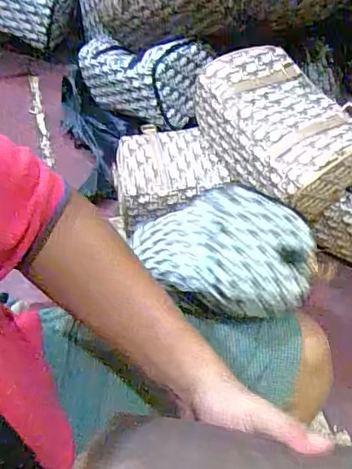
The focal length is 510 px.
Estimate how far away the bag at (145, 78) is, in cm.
82.9
